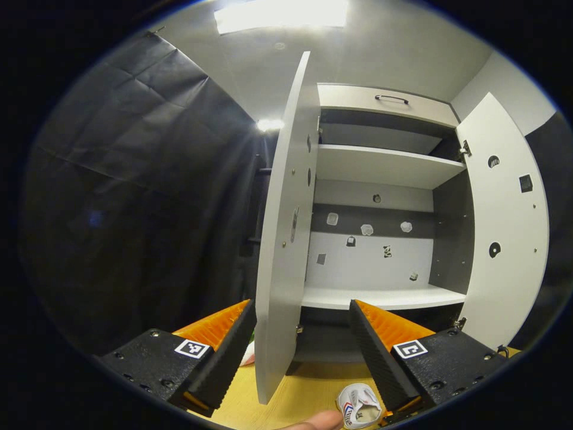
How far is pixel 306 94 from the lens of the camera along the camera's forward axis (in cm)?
24.9

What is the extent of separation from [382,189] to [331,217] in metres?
0.25

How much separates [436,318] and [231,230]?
3.538 ft

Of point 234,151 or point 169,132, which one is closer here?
point 169,132

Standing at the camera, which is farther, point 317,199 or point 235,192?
point 235,192

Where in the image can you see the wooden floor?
(304, 390)

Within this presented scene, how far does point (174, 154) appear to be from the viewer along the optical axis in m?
0.60

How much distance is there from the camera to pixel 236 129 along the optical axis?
3.170 feet

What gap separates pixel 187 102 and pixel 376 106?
713 mm

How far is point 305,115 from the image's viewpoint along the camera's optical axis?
10.05 inches

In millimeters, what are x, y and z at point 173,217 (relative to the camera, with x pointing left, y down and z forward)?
(437, 10, 642)

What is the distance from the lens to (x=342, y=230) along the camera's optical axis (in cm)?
68.7

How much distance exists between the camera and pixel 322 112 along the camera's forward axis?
0.52 meters

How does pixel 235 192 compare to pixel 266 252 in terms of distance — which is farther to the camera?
pixel 235 192

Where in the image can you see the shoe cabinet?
(381, 167)

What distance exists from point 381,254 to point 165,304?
88.0 cm

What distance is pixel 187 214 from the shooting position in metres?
0.71

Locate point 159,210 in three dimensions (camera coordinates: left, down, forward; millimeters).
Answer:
(455, -20, 573)

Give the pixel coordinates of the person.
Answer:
[316,421]

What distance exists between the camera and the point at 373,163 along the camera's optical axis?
532 mm
